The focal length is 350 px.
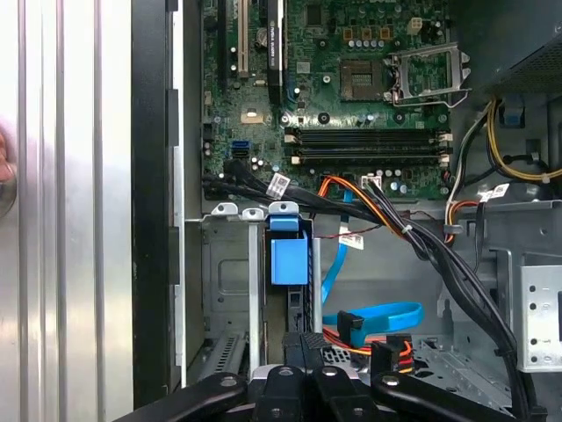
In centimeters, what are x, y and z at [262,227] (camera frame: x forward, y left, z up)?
(21.0, 0.9, -0.7)

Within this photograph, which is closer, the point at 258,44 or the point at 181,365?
the point at 181,365

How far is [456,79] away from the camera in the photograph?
1.053ft

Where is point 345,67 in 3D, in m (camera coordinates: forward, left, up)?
(0.344, -0.066, 0.146)

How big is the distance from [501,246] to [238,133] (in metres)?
0.25

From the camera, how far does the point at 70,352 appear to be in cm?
35.9

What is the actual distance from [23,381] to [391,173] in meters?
0.43

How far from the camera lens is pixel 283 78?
0.953 feet

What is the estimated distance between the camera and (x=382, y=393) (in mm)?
105

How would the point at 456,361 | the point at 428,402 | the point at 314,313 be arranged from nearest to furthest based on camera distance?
the point at 428,402, the point at 314,313, the point at 456,361

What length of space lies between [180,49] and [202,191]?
16.8cm

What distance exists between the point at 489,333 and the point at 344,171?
0.17 metres

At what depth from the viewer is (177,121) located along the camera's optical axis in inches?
7.53

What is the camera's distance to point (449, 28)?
346mm

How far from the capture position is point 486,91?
12.26 inches

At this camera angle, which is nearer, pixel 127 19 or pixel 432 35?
pixel 432 35

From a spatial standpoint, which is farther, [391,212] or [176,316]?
[391,212]

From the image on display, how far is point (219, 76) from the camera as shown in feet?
1.12

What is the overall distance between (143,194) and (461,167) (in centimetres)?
29.7

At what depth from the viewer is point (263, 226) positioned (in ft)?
0.69

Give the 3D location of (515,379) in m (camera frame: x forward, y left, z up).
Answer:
(0.218, -0.150, -0.104)

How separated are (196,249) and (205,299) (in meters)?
0.06

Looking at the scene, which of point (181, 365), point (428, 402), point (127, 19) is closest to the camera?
point (428, 402)
